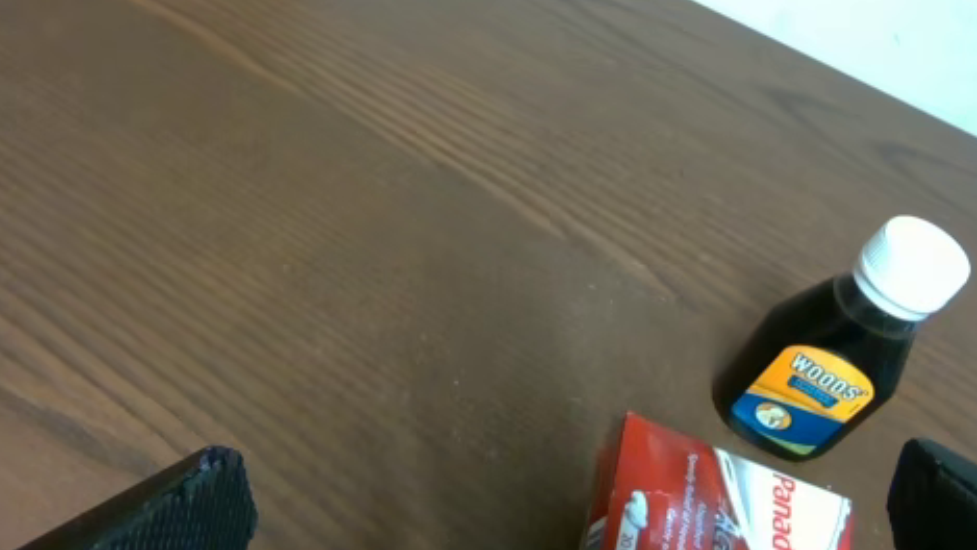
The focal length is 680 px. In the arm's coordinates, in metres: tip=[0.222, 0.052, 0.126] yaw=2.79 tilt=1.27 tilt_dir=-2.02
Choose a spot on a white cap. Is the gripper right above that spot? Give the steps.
White cap: pixel (913, 269)
Where the gripper would land: below the picture
Error right in the picture ≈ 0.128 m
Error up in the picture ≈ 0.102 m
Picture right, in the arm's axes = (cos(yaw), sin(yaw)) = (cos(2.79), sin(2.79)) = (-0.939, 0.344)
Picture up, in the arm's axes = (-sin(yaw), cos(yaw)) = (-0.344, -0.939)
Move = error right × picture right + error up × picture up = 0.128 × (-0.939, 0.344) + 0.102 × (-0.344, -0.939) = (-0.155, -0.052) m
Target = tip + move = (0.222, 0.052) + (-0.155, -0.052) = (0.067, 0.000) m
Length of the move = √((-0.155)² + (-0.052)²) = 0.163 m
Lined up (within 0.02 m)? 0.163 ≥ 0.02, so no
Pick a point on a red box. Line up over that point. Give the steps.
Red box: pixel (719, 538)
Where the gripper would land: below the picture
Error right in the picture ≈ 0.086 m
Error up in the picture ≈ 0.043 m
Picture right, in the arm's axes = (cos(yaw), sin(yaw)) = (cos(2.79), sin(2.79)) = (-0.939, 0.344)
Picture up, in the arm's axes = (-sin(yaw), cos(yaw)) = (-0.344, -0.939)
Move = error right × picture right + error up × picture up = 0.086 × (-0.939, 0.344) + 0.043 × (-0.344, -0.939) = (-0.096, -0.011) m
Target = tip + move = (0.222, 0.052) + (-0.096, -0.011) = (0.126, 0.041) m
Length of the move = √((-0.096)² + (-0.011)²) = 0.097 m
Already lined up (within 0.02 m)? 0.097 ≥ 0.02, so no
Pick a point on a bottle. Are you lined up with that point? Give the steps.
Bottle: pixel (811, 376)
Where the gripper would land: below the picture
Error right in the picture ≈ 0.124 m
Error up in the picture ≈ 0.099 m
Picture right, in the arm's axes = (cos(yaw), sin(yaw)) = (cos(2.79), sin(2.79)) = (-0.939, 0.344)
Picture up, in the arm's axes = (-sin(yaw), cos(yaw)) = (-0.344, -0.939)
Move = error right × picture right + error up × picture up = 0.124 × (-0.939, 0.344) + 0.099 × (-0.344, -0.939) = (-0.150, -0.050) m
Target = tip + move = (0.222, 0.052) + (-0.150, -0.050) = (0.072, 0.002) m
Length of the move = √((-0.150)² + (-0.050)²) = 0.158 m
Lined up (within 0.02 m)? 0.158 ≥ 0.02, so no
